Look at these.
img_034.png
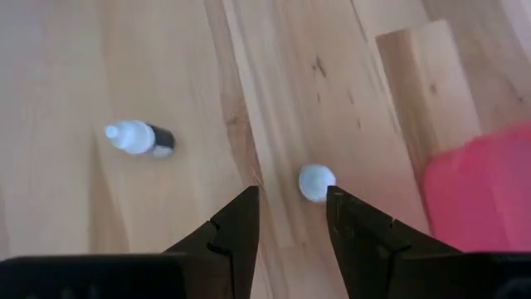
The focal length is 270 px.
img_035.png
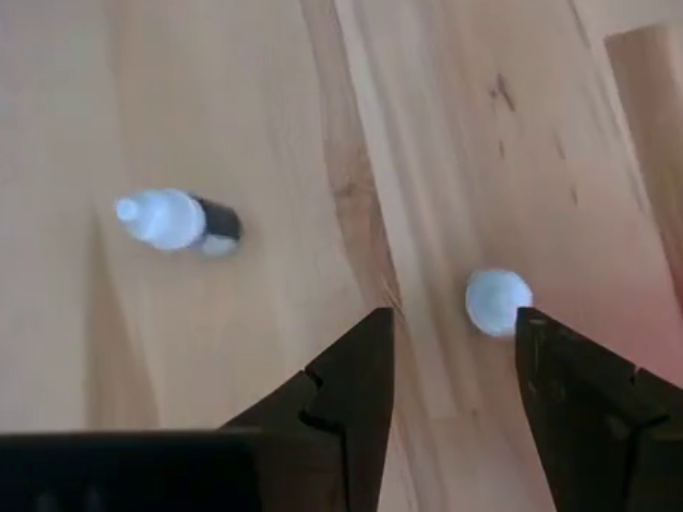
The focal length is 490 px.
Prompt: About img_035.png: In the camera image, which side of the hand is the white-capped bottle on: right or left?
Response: left

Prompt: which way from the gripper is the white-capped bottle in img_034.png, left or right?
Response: left

